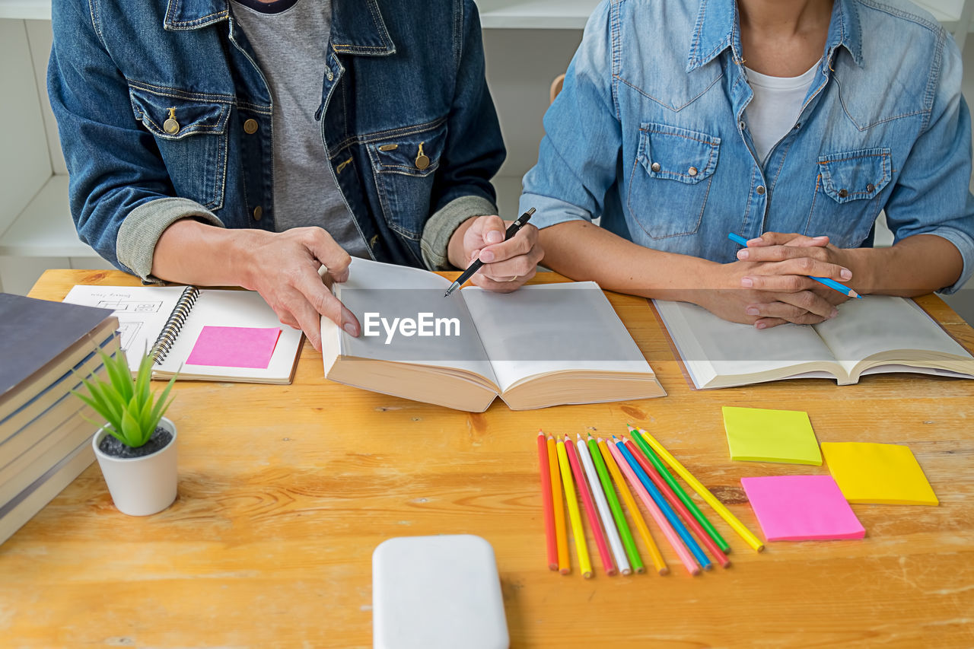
Checking: how far is the book page at (552, 330) from my camera right now (m)? Number only.
1.165

Determine whether the pink pencil at (590, 507) is located at a distance greater than 0.44 meters from the camera. Return a boolean.
True

Of the spiral notebook at (198, 332) and the colored pencil set at (606, 510), is the latter farther from the camera? Return a boolean.
False

what is distance of the open book at (482, 344) to the camera
Answer in m. Number only.
1.142

In terms of depth, which comes first from the camera: the point at (644, 174) or the yellow pencil at (574, 513)?
yellow pencil at (574, 513)

